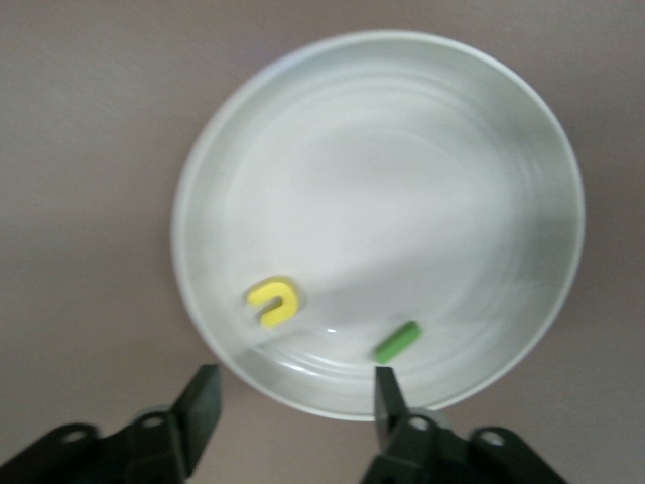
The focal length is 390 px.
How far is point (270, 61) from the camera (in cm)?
18.4
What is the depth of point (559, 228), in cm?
19.3
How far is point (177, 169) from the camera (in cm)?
19.8
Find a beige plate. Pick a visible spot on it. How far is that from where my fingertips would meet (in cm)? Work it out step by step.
Where the fingertips would meet: pixel (299, 385), depth ≈ 16.4 cm
Beige plate: pixel (403, 182), depth ≈ 19.9 cm
Forward = object depth - fingertip depth = 19.9 - 16.4 = 3.5 cm
Right of the fingertips ≈ 5.1 cm
Down from the fingertips ≈ -9.1 cm
Distance = √(forward² + right² + down²) = √(3.5² + 5.1² + (-9.1)²) = 11.0 cm
